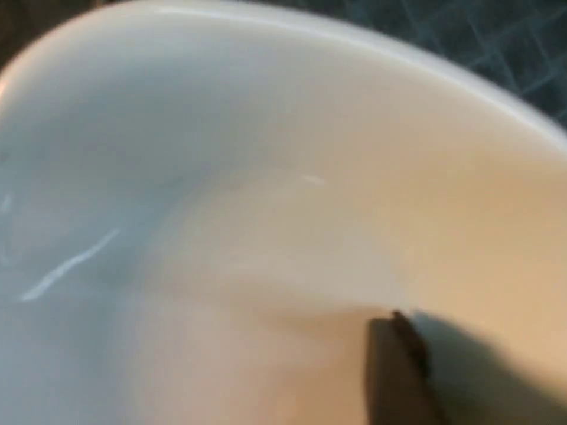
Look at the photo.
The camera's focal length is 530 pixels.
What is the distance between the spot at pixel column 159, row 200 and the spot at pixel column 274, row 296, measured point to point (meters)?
0.036 meters
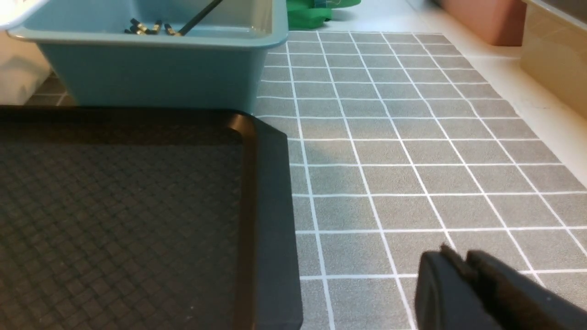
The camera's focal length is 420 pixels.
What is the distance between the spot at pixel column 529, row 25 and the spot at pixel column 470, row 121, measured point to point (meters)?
0.190 meters
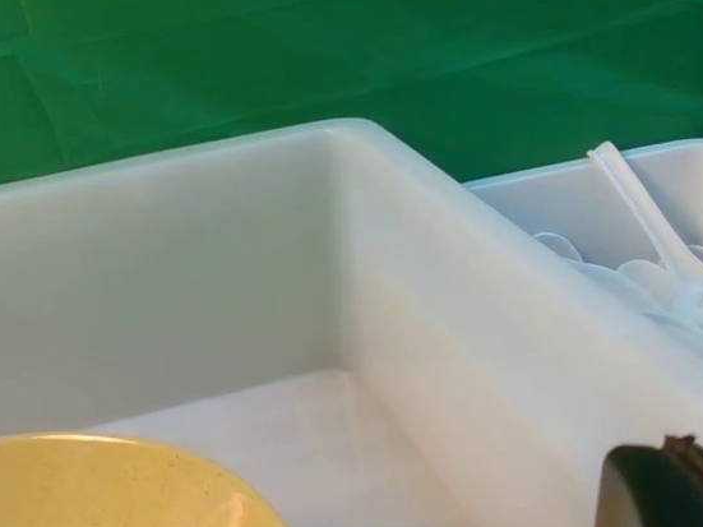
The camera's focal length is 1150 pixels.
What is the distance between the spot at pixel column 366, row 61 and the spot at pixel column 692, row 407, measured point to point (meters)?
0.330 meters
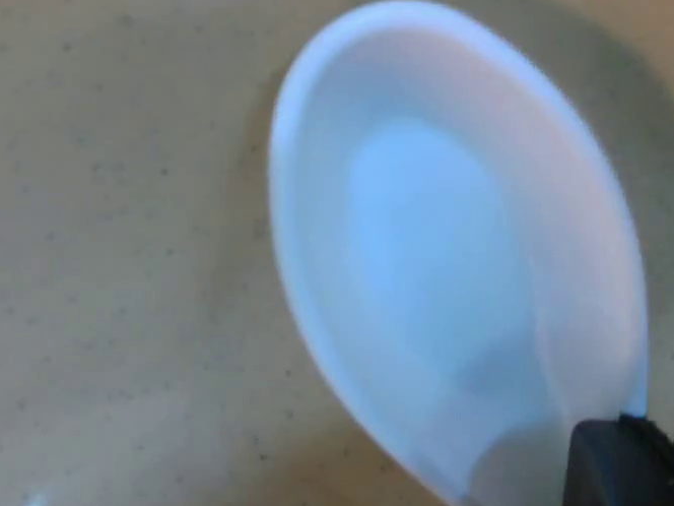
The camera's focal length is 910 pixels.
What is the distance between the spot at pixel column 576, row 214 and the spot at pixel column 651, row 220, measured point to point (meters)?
0.015 meters
